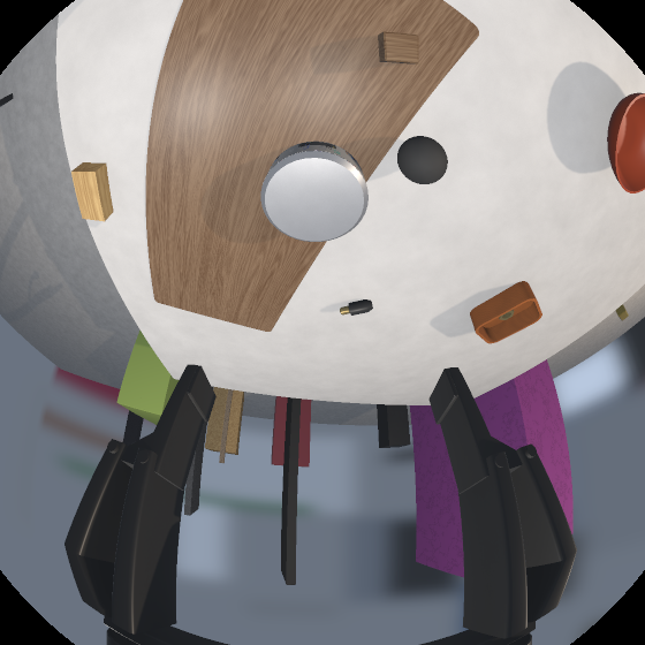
Operator: Which one is deeper in the image, the cube at 399,51 or the can at 315,192? Reply in plain English.
Robot: Of the can at 315,192 and the cube at 399,51, the camera is farther from the can.
Operator: Can you tell how far the spot at pixel 347,401 is from the camera? In mm, please. Reply in plain English.
Robot: The distance from the camera to the spot at pixel 347,401 is 760 mm.
Operator: How far do you reckon the ball at 422,160 is from the can at 315,192? In mm, please. Reply in plain English.
Robot: The estimated distance from the can at 315,192 to the ball at 422,160 is 82 mm.
